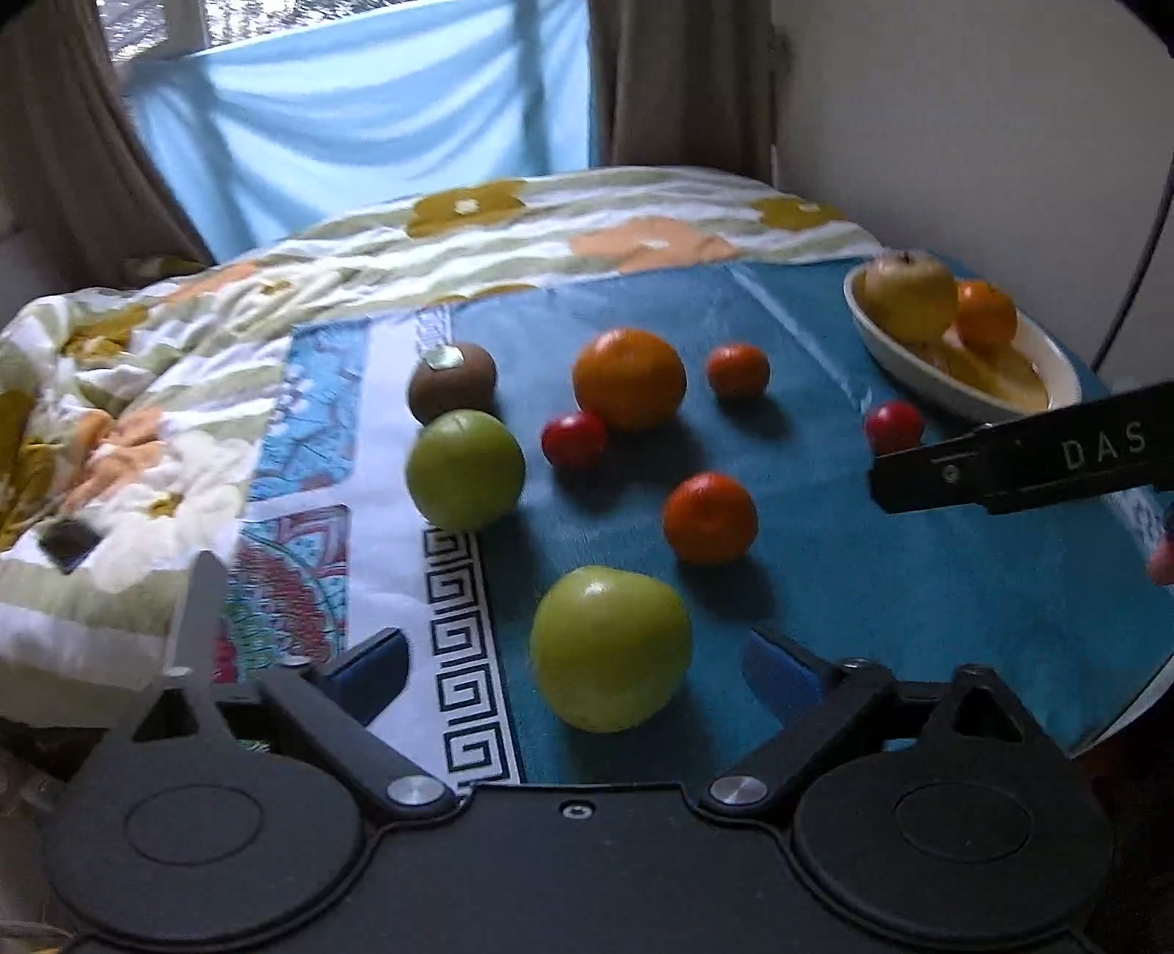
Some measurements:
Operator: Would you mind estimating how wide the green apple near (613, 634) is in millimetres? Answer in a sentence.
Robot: The estimated width of the green apple near (613, 634) is 51 millimeters.
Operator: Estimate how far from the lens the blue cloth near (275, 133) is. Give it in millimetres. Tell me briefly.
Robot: The depth of the blue cloth near (275, 133) is 1089 millimeters.
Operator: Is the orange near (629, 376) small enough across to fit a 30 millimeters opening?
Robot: no
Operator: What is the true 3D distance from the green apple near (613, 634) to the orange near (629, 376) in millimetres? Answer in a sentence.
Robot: The orange near (629, 376) lies at a distance from the green apple near (613, 634) of about 147 millimeters.
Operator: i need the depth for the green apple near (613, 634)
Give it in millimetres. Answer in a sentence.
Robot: The distance between the lens and the green apple near (613, 634) is 158 millimeters.
